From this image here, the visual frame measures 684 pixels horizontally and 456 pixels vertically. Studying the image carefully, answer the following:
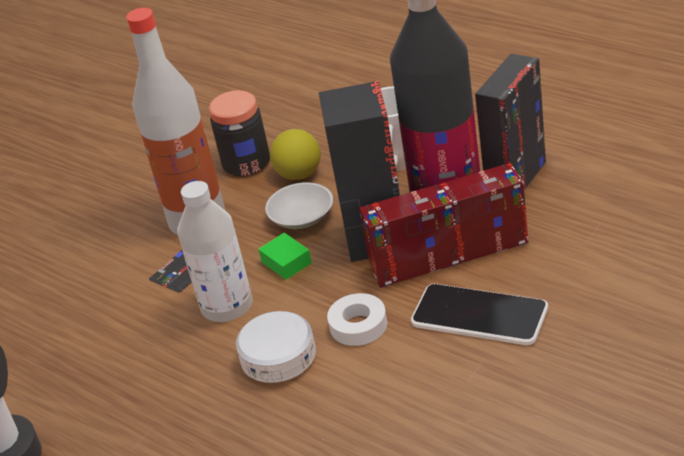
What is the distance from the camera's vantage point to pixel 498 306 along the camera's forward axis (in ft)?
4.721

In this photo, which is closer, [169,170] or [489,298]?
[489,298]

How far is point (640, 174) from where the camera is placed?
1596 millimetres

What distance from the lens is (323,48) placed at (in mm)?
1952

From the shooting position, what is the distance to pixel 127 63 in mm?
2005

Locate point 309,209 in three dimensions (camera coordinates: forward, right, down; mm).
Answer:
(1637, -41, -24)

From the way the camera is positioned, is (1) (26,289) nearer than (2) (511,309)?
No

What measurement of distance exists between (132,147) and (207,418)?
561mm

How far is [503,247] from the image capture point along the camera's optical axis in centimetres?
152.0

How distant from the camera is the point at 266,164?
1.723 m

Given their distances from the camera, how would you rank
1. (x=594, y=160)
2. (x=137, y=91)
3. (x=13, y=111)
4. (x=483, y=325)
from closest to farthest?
1. (x=483, y=325)
2. (x=137, y=91)
3. (x=594, y=160)
4. (x=13, y=111)

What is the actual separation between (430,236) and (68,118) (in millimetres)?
684

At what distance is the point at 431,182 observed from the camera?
1.509m

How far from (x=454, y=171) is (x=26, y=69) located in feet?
2.795

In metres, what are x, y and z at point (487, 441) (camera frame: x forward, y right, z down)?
(1.299, 0.147, 0.215)

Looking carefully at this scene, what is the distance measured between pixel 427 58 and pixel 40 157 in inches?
26.68

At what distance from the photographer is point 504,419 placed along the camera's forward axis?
131.8 cm

